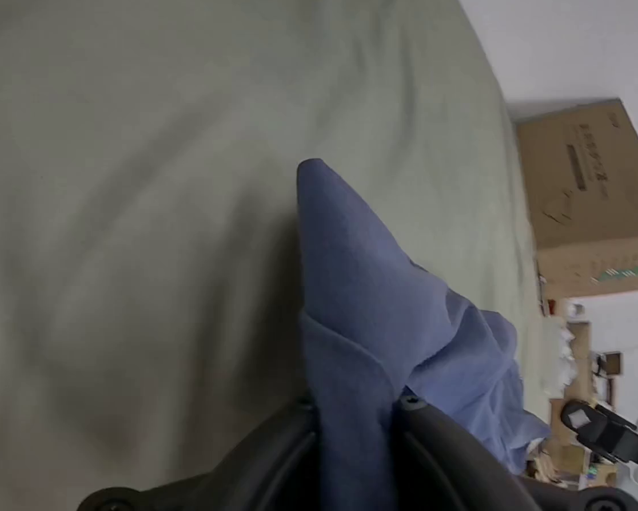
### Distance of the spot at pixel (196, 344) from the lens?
around 9.8 cm

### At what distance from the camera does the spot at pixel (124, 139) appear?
around 8.7 cm

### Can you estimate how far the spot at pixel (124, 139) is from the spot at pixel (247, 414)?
around 10.0 cm

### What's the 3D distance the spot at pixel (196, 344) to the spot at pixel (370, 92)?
around 19.2 cm

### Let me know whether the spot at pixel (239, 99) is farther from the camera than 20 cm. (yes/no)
no

